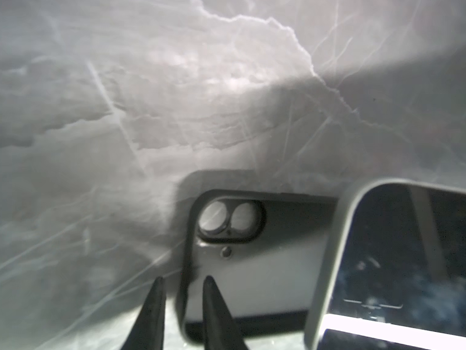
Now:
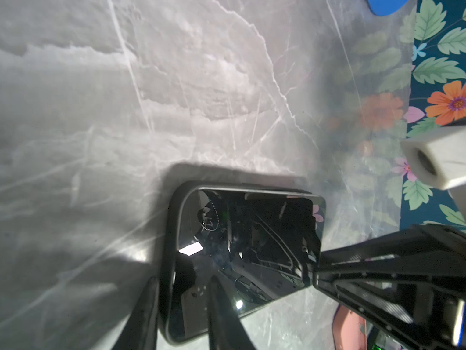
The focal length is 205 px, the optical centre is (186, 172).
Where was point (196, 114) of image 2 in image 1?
[200, 147]
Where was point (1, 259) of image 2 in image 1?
[41, 297]
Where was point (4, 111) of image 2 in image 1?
[26, 190]
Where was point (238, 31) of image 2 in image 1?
[249, 36]
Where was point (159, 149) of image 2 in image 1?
[161, 193]
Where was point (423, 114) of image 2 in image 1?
out of view
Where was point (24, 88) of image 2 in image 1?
[36, 170]
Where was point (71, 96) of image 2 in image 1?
[72, 166]
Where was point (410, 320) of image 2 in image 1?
out of view
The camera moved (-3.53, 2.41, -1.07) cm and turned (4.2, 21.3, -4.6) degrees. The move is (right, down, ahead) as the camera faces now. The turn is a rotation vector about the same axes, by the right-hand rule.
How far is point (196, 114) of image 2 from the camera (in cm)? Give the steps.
Same point in image 1: (200, 147)
Lens distortion: small
Without the rotation = (200, 147) rotated by (-4.2, -21.3, 4.6) degrees = (123, 160)
Disparity in x = 123 - 196 = -73 px
Pixels from centre = 123 - 186 = -63 px
Depth = (focal length * move right - pixels from centre * move ahead) / disparity = (205 * (-3.53) - (-63) * (-1.07)) / (-73) = (-723.65 - 67.41) / (-73) = -791.06 / (-73) = 10.8 cm
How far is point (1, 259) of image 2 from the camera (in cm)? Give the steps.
Same point in image 1: (41, 297)
Lens distortion: small, but non-square pixels can throw off triangulation
Depth ≈ 6.7 cm
